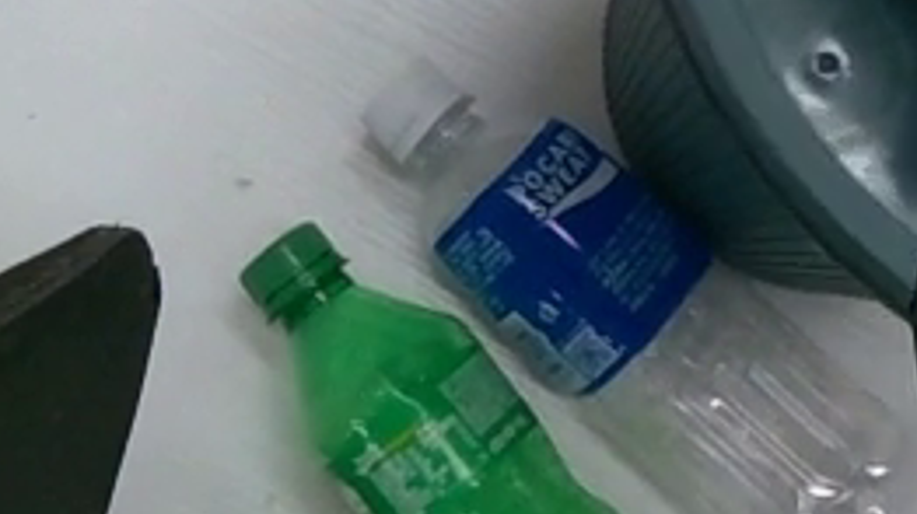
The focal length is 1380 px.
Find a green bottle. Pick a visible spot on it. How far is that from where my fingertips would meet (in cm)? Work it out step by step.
Where the fingertips would meet: at (526, 262), depth ≈ 14.9 cm
Green bottle: at (418, 424), depth ≈ 40.8 cm
Ahead = object depth − fingertip depth = 40.8 − 14.9 = 25.9 cm
Right of the fingertips ≈ -4.1 cm
Down from the fingertips ≈ 7.7 cm
Distance = √(ahead² + right² + down²) = √(25.9² + (-4.1)² + 7.7²) = 27.3 cm
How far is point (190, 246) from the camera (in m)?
0.461
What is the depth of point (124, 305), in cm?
14.3
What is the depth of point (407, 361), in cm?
41.8
